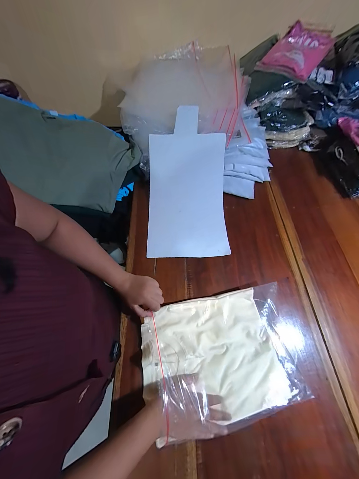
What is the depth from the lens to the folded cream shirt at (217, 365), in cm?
42.3
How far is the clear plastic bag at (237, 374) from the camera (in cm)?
42.7
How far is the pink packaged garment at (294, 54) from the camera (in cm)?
62.9
